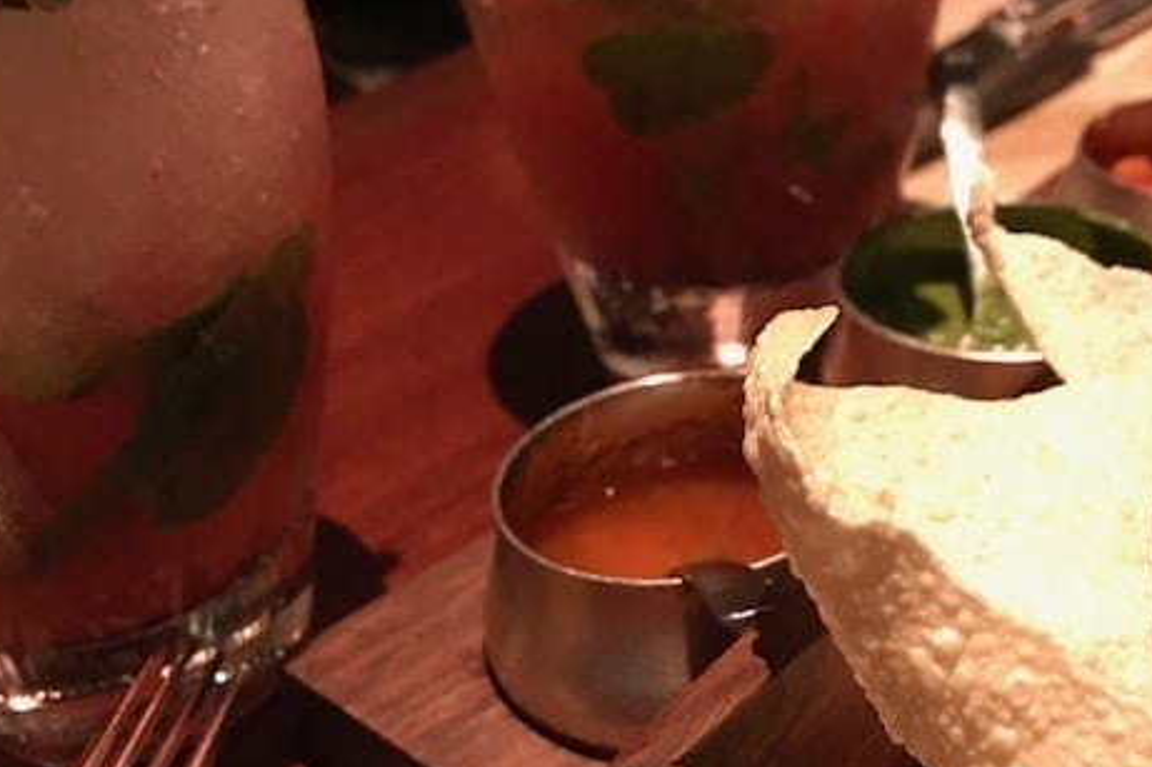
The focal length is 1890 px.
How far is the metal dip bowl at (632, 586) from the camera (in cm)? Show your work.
Endpoints: (620, 383), (620, 751)
True size: about 4.8 cm
Size in pixels = 751 - 383 = 368 px
Depth = focal length * true size / size in pixels = 1890 * 4.8 / 368 = 24.7 cm
